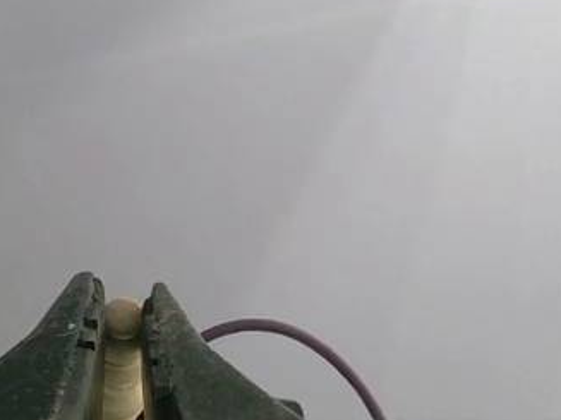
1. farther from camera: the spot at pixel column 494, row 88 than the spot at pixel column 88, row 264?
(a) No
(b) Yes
(b) Yes
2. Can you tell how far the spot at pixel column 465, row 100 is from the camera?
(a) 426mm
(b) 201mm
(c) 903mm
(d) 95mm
(c) 903mm
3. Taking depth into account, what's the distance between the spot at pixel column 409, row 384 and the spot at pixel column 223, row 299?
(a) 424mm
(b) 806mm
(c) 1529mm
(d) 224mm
(d) 224mm
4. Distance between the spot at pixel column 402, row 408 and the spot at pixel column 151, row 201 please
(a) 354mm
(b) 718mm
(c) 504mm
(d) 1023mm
(a) 354mm
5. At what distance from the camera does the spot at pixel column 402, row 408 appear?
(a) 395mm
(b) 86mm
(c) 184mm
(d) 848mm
(d) 848mm
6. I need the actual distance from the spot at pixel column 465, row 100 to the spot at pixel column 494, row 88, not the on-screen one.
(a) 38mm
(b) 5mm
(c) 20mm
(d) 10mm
(a) 38mm
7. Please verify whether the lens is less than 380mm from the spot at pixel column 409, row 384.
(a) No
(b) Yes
(a) No
